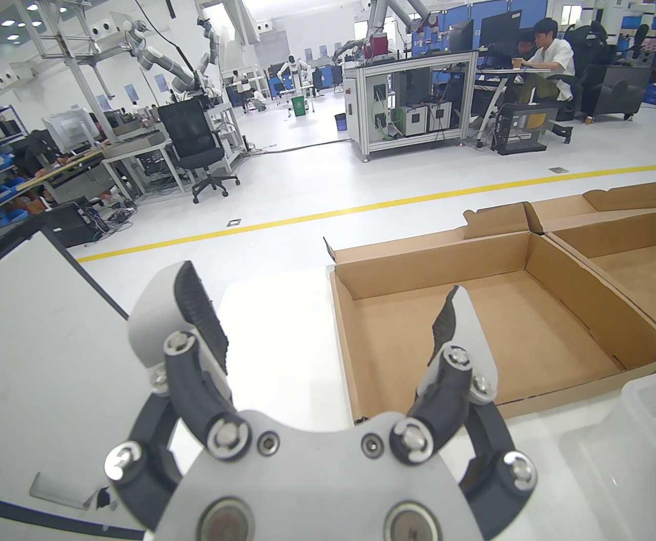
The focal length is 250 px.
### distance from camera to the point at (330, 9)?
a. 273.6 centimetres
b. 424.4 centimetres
b.

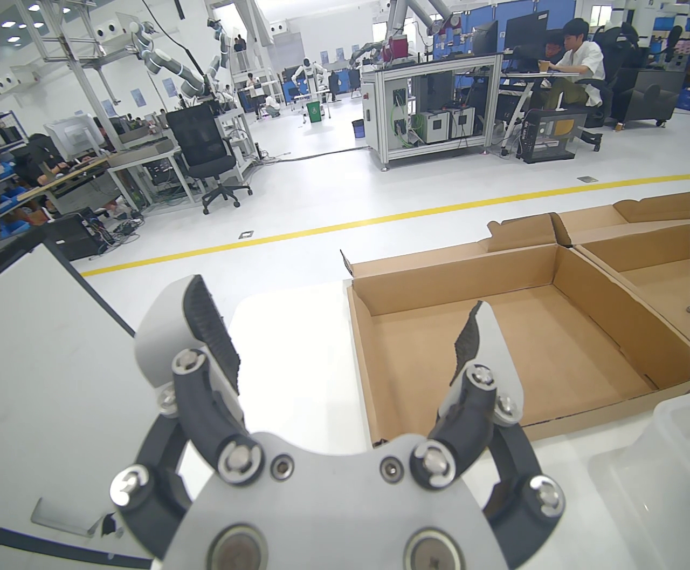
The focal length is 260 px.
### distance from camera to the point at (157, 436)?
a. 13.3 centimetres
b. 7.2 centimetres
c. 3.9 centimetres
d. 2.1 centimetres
b.

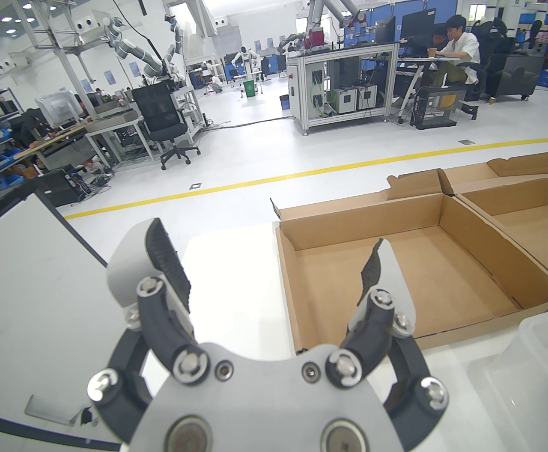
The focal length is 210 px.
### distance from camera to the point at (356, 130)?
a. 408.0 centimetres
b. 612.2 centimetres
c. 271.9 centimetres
c.

